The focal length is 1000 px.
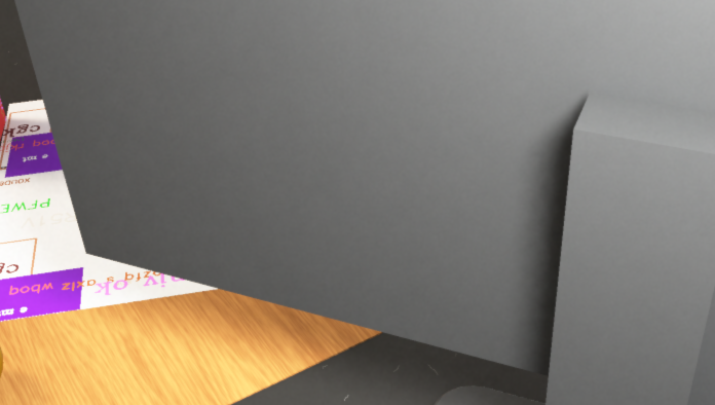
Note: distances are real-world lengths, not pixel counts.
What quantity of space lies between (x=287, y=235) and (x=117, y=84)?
0.104m

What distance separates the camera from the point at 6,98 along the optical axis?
0.928 m

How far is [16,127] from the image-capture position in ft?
2.895

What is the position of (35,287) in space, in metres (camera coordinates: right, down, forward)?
(-0.231, 0.061, 0.711)

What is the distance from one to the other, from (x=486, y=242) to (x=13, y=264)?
43.9 centimetres

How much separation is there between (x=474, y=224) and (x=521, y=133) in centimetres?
5.3

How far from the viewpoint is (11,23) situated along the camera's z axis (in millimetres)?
1051

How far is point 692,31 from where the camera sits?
0.332m

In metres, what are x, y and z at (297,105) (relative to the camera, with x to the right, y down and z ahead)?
(-0.025, -0.041, 0.418)

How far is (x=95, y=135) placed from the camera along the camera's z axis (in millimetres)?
479

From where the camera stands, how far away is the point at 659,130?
33.8cm

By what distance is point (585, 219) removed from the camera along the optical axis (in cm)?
36.1

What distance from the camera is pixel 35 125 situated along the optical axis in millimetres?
884

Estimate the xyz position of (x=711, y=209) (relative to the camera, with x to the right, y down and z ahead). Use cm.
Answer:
(11.9, 0.2, 33.8)

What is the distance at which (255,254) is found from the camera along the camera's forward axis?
0.484 metres

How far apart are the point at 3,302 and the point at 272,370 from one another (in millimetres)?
209
